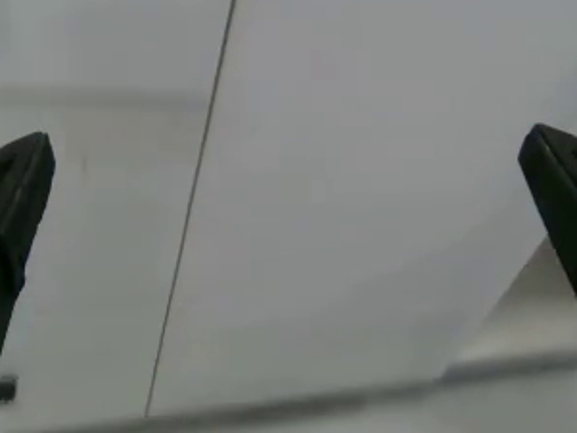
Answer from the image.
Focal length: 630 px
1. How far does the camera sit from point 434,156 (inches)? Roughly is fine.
21 in.
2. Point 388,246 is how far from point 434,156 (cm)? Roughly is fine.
11 cm.
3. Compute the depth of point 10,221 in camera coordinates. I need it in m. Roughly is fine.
0.10 m.
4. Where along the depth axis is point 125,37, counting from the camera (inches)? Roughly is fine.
15 in.
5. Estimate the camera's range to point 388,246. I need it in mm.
592 mm.
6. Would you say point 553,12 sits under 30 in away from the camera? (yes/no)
Yes.
